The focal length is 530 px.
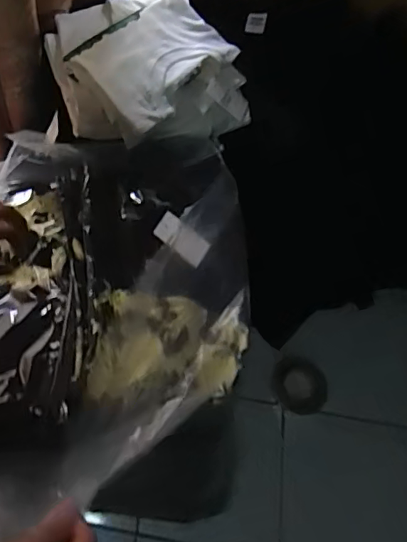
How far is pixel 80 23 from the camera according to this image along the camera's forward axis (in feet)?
2.62

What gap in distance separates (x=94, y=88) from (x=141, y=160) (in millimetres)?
130

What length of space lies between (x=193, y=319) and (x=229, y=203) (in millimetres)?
187

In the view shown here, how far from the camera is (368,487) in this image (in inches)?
52.95

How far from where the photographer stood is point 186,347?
0.72 metres

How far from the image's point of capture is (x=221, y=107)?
0.84 meters

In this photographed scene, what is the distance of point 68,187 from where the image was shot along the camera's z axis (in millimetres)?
719

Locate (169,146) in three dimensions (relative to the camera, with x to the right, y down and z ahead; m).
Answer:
(-0.052, -0.192, 0.788)

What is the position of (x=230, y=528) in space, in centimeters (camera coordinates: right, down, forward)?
(4.2, 53.4, 130.4)

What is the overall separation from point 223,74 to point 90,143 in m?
0.26

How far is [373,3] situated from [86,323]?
0.74 meters

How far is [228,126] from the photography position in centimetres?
85.3

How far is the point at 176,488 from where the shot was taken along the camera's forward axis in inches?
38.35

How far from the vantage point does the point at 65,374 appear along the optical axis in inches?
24.66

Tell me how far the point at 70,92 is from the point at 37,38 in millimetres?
158

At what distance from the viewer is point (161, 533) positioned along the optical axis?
4.204ft

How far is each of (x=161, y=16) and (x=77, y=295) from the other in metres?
0.49

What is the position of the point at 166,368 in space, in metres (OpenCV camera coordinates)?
(-0.051, 0.113, 0.692)
